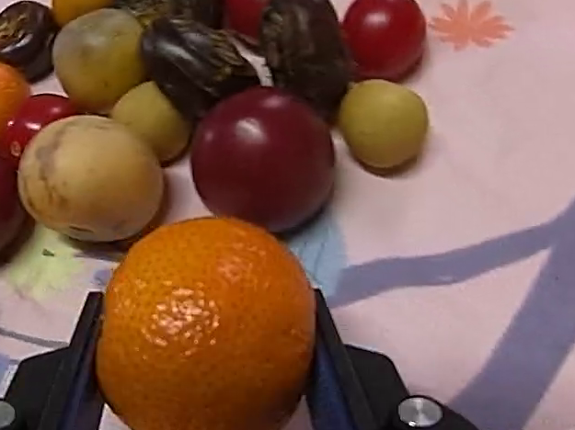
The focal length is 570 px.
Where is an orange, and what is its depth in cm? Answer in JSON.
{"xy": [203, 358], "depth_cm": 8.6}
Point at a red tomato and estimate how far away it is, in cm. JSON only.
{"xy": [382, 22], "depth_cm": 17.6}
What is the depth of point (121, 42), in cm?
18.8
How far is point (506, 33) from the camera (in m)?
0.19
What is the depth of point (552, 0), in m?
0.19
